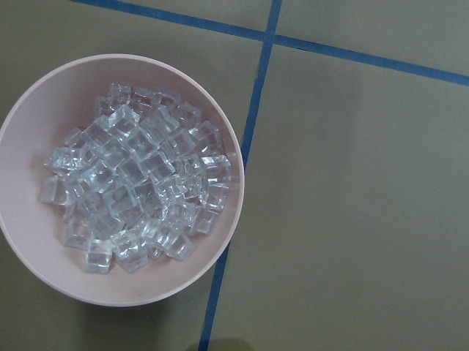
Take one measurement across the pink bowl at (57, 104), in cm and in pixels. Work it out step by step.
True size ~ 20.0 cm
Opposite edges: (122, 54), (122, 306)
Size in pixels = 306 - 54 = 252 px
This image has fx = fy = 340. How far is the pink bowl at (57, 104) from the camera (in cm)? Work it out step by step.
Distance = focal length * true size / size in pixels = 340 * 20.0 / 252 = 27.0 cm
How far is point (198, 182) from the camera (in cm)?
31.3
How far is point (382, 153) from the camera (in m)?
0.365
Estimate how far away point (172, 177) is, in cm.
30.8
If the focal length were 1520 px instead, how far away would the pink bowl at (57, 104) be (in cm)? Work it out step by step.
Distance = focal length * true size / size in pixels = 1520 * 20.0 / 252 = 120.6 cm
